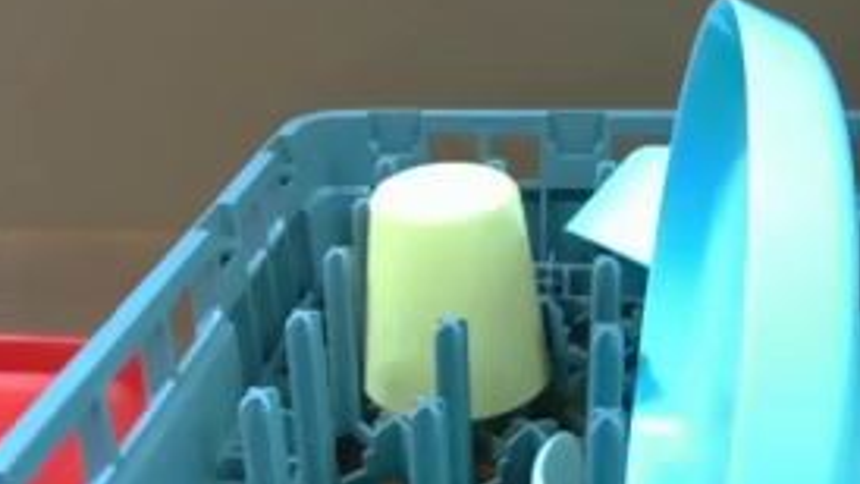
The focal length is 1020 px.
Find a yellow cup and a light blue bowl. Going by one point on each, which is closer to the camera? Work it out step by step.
Yellow cup: at (450, 227), depth ≈ 37.3 cm
Light blue bowl: at (783, 369), depth ≈ 16.8 cm
Comparison: 16.8 < 37.3
Closer to the camera: light blue bowl
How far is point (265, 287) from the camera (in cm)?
44.9
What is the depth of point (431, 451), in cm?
33.7
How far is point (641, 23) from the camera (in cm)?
58.2
